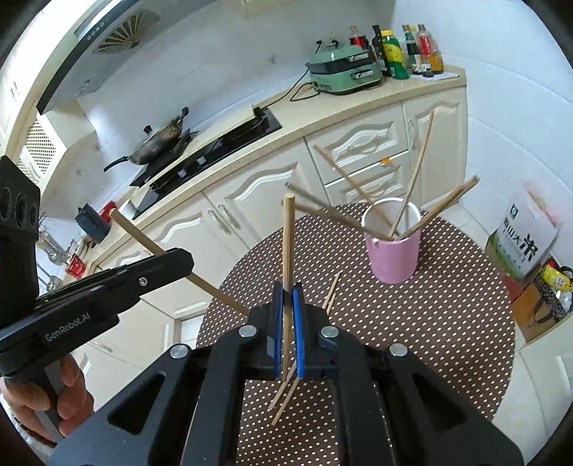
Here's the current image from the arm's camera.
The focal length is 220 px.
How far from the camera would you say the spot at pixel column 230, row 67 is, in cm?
88.6 cm.

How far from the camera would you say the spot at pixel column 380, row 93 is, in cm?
63.3 cm.

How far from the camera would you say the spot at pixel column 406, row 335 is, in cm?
25.1 cm.

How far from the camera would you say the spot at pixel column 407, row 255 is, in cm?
25.9 cm.

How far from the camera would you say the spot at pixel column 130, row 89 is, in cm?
80.5 cm.

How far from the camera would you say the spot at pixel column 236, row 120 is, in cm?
77.2 cm.

